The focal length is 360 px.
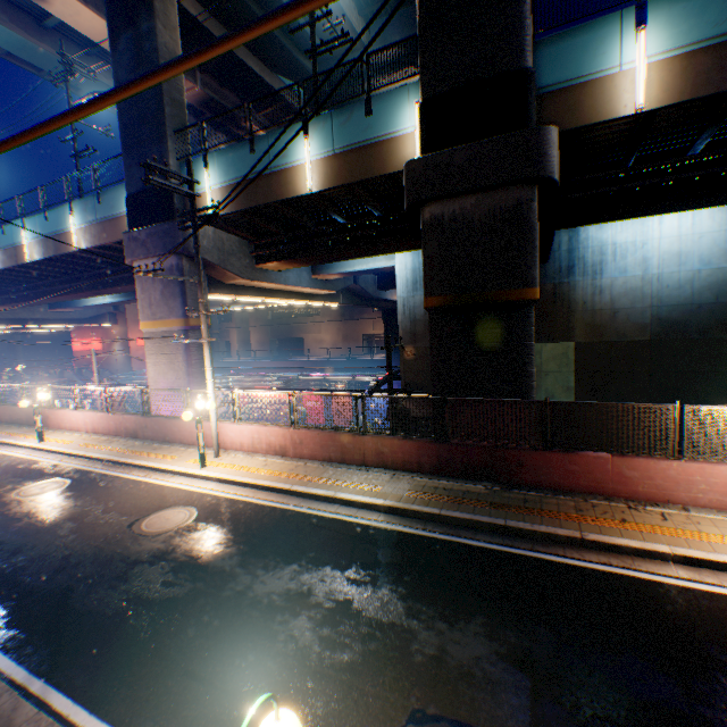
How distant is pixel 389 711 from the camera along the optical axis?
167 inches

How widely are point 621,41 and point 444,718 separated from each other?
47.3 feet

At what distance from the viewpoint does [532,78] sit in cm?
966

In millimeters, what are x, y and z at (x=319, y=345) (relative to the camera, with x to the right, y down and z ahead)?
(-7523, -3029, 62531)

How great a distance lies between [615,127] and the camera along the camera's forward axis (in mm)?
10516

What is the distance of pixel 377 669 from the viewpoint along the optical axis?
476cm

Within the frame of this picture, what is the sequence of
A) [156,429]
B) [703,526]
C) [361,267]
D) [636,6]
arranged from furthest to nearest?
[361,267] > [156,429] > [636,6] > [703,526]

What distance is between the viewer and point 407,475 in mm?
10344

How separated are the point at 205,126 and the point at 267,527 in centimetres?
1591

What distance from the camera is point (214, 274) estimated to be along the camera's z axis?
17984 mm

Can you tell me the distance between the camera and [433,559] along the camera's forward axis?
693 cm

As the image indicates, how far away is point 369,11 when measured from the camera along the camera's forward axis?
80.7 ft

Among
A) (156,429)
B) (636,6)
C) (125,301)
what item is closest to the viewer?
(636,6)

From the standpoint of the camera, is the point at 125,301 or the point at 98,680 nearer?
the point at 98,680

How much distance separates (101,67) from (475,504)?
37495 mm

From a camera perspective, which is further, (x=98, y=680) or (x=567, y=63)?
(x=567, y=63)

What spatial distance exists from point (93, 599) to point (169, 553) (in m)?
1.41

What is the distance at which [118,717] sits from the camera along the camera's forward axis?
4.34 metres

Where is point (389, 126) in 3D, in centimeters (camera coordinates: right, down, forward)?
(84, -780, 1197)

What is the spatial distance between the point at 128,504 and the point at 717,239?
78.7 ft

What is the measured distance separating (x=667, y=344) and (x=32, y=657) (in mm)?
22397

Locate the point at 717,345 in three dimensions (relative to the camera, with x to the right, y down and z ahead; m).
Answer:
(15.44, -0.77, 15.86)

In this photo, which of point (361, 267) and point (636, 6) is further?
point (361, 267)
